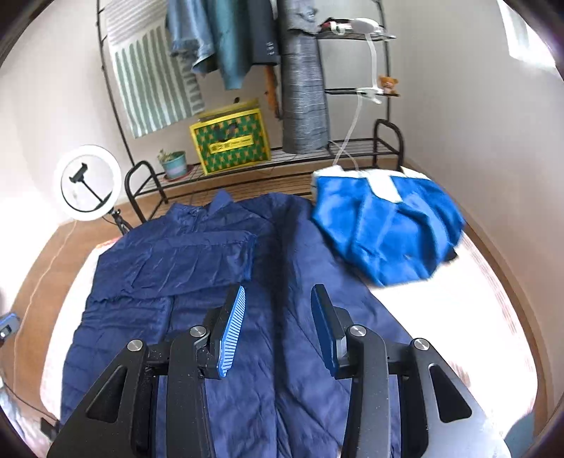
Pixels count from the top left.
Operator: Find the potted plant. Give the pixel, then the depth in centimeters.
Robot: column 173, row 164, 99.9cm
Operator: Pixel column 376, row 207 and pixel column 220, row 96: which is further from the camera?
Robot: That would be pixel column 220, row 96.
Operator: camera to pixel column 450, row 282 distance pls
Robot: The depth is 30.8cm.
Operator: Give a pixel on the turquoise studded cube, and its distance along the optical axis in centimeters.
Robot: I can't see the turquoise studded cube here.
